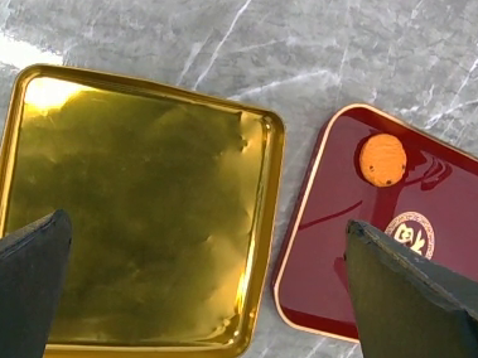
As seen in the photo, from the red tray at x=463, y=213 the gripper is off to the left.
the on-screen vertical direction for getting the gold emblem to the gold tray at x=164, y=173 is up
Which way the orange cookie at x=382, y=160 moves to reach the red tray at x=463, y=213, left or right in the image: right.
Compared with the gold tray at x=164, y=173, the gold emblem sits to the right in the photo.
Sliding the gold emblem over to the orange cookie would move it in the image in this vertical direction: up.
